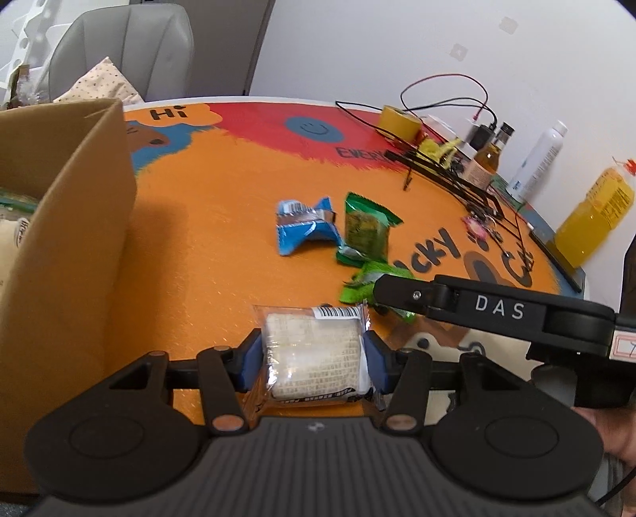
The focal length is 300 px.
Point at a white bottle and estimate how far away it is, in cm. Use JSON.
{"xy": [548, 146], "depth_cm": 48.1}
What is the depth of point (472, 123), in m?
0.601
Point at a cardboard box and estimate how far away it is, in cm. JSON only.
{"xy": [69, 225], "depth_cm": 9.3}
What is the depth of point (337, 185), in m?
0.334
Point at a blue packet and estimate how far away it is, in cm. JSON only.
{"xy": [299, 223], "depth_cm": 23.3}
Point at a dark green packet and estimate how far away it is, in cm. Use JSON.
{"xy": [367, 219], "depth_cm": 23.4}
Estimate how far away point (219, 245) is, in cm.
22.3
